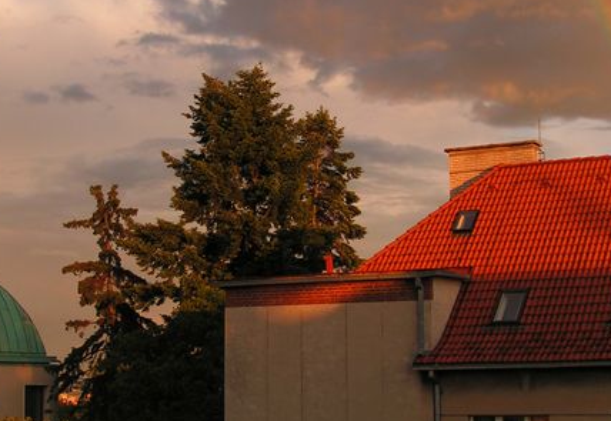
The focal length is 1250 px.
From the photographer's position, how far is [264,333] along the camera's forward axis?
1174 inches

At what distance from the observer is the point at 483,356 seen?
26649 millimetres

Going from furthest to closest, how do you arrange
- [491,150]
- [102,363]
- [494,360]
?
[102,363] > [491,150] > [494,360]

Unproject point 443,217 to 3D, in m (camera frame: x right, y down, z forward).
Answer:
(3.50, 0.18, 31.74)

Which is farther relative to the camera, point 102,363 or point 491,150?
point 102,363

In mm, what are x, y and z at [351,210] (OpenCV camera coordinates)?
(1945, 1, 52356)

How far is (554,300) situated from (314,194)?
2504cm

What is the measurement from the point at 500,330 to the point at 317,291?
14.5 ft

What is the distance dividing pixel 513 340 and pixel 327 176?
1042 inches

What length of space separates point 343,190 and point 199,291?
1263cm

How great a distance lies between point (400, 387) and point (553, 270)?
4368 millimetres

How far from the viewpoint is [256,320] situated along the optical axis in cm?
2992

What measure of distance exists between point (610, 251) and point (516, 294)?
2.35 metres

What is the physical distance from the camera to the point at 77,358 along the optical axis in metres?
48.9

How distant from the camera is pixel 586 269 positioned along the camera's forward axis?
27968 mm

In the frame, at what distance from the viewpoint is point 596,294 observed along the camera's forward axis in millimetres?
27138

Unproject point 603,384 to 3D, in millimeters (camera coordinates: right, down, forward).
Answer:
(6141, 3594, 25785)

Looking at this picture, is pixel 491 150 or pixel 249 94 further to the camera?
pixel 249 94

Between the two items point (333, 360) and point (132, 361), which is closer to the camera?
point (333, 360)

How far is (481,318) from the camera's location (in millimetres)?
27825

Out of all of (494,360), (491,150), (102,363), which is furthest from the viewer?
(102,363)

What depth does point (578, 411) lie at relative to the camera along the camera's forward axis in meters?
26.0

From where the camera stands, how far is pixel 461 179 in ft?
116
